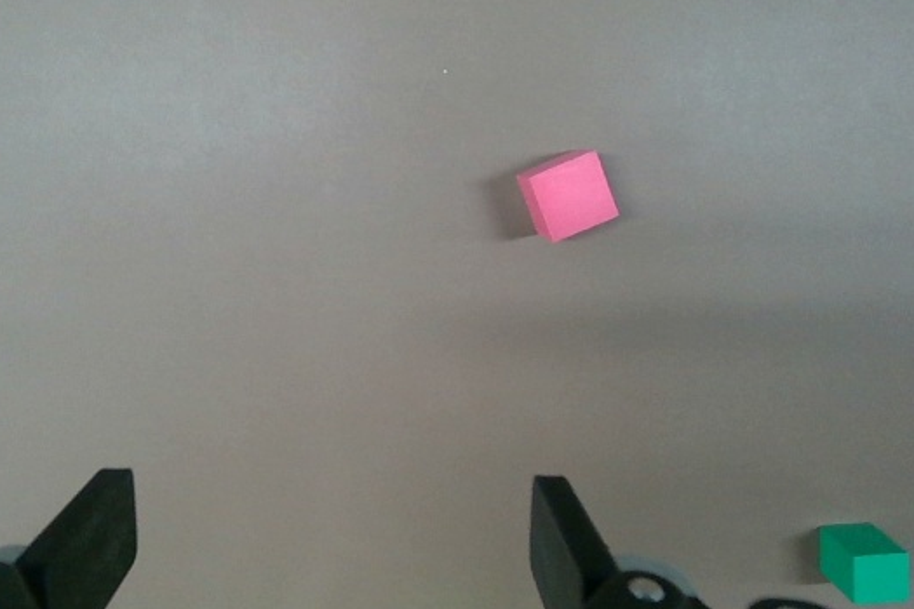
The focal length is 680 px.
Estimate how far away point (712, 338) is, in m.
0.63
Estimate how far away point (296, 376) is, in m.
0.65
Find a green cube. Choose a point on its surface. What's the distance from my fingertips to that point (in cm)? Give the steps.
Where the fingertips would meet: at (333, 513), depth ≈ 16.4 cm
Green cube: at (864, 562), depth ≈ 61.2 cm
Ahead = object depth - fingertip depth = 61.2 - 16.4 = 44.8 cm
Right of the fingertips ≈ 45.7 cm
Down from the fingertips ≈ 21.7 cm
Total distance = √(ahead² + right² + down²) = √(44.8² + 45.7² + 21.7²) = 67.6 cm
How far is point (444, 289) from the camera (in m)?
0.63
